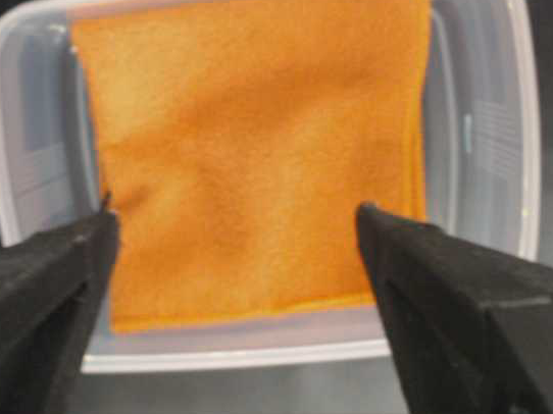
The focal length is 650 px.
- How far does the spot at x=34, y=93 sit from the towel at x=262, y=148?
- About 10.4cm
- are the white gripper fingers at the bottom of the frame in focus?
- they're black, not white, and blurry
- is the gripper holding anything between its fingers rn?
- no, the fingers are open
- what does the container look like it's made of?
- clear plastic, by the look of it
